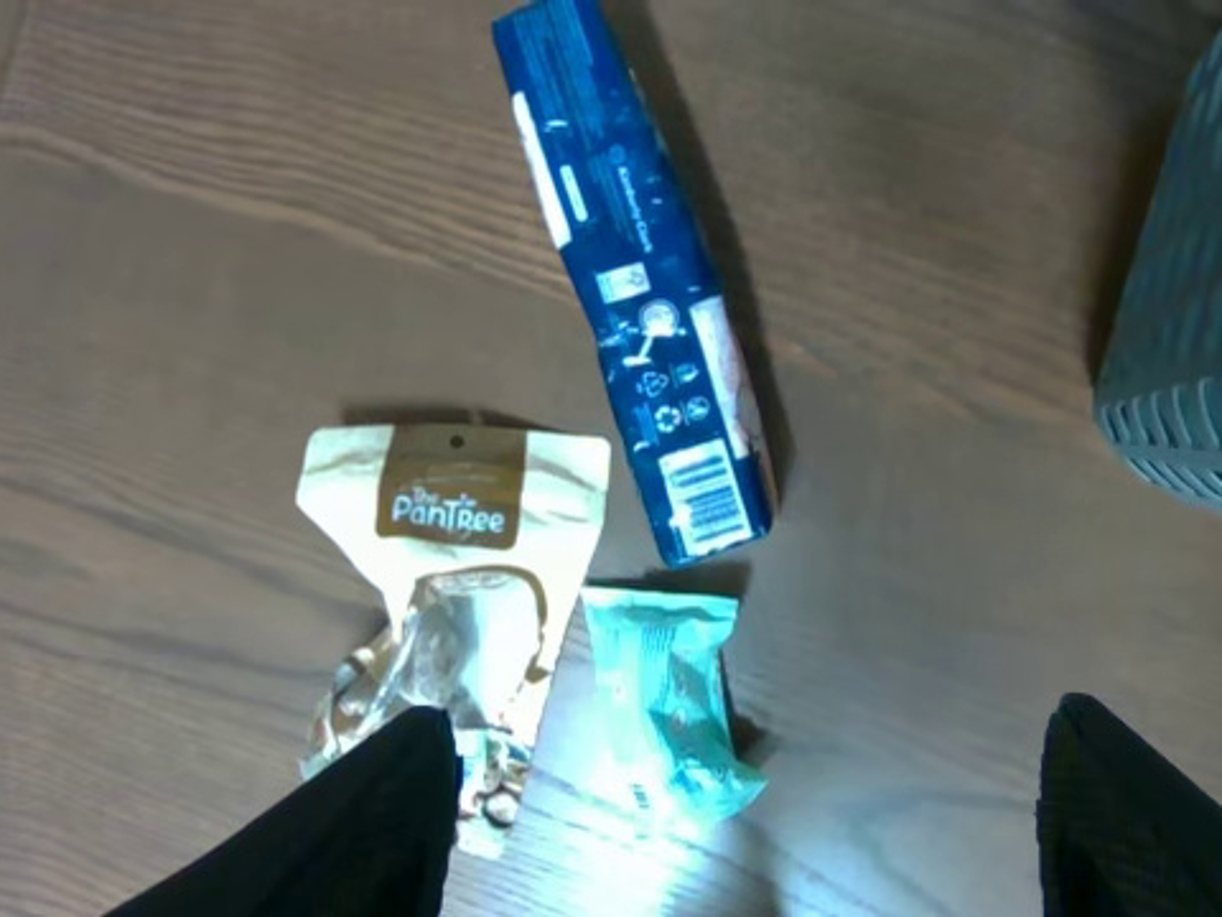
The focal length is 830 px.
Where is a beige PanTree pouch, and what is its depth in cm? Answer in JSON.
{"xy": [454, 546], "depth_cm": 40.7}
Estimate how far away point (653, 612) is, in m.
0.41
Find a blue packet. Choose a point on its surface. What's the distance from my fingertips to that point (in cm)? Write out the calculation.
Where the fingertips would meet: pixel (673, 753), depth ~ 9.5 cm
Blue packet: pixel (632, 317), depth ~ 37.6 cm
Ahead = object depth - fingertip depth = 37.6 - 9.5 = 28.1 cm
Right of the fingertips ~ -2.1 cm
Down from the fingertips ~ -9.9 cm
Straight-line distance = sqrt(ahead**2 + right**2 + down**2) = sqrt(28.1**2 + (-2.1)**2 + (-9.9)**2) = 29.9 cm
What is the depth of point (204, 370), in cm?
47.0
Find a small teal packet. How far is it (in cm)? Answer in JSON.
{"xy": [665, 701], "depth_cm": 40.2}
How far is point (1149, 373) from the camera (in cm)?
32.0
